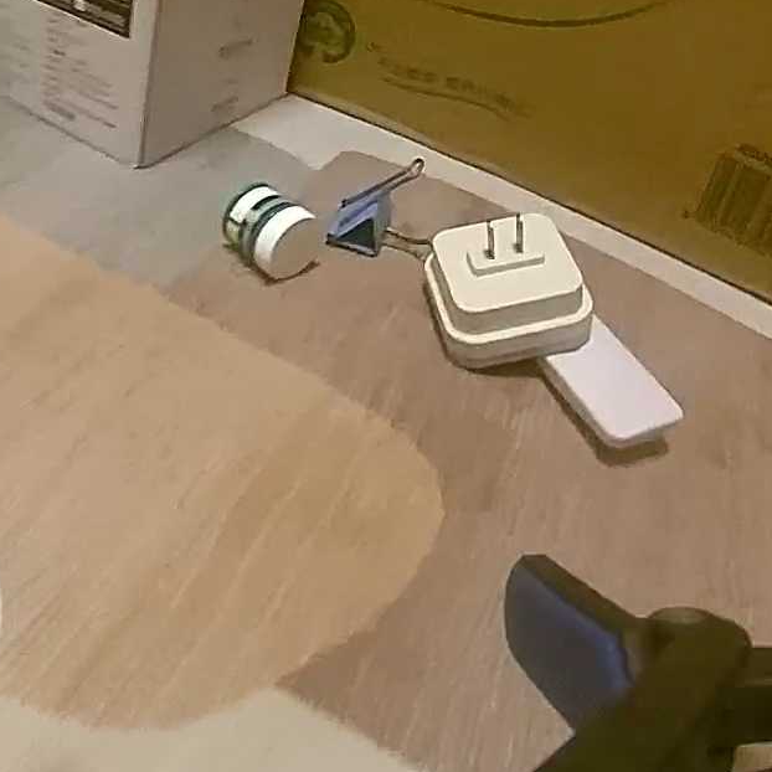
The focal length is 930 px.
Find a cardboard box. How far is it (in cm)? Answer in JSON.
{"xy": [137, 6], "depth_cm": 39.0}
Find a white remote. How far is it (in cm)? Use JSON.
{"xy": [626, 410], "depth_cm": 34.2}
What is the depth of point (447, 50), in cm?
47.2
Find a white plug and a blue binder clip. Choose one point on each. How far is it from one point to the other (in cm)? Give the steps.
White plug: at (502, 281), depth ≈ 36.1 cm
Blue binder clip: at (356, 225), depth ≈ 41.2 cm
Gap in the image plane ≈ 6.0 cm
Depth gap = 41.2 − 36.1 = 5.1 cm
Distance = √(gap in the image plane² + depth gap²) = √(6.0² + 5.1²) = 7.9 cm
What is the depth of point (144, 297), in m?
0.37
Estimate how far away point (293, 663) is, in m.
0.26
